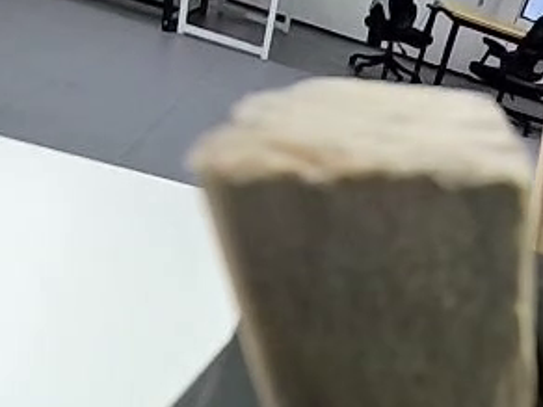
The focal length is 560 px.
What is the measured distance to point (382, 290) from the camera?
0.05m

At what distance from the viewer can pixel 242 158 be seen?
0.173ft

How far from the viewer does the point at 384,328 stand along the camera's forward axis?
5.3 centimetres

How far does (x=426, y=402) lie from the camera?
0.175 ft

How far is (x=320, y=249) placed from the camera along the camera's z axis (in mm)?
52

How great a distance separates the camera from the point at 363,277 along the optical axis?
0.05m

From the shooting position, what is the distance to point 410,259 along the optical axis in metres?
0.05
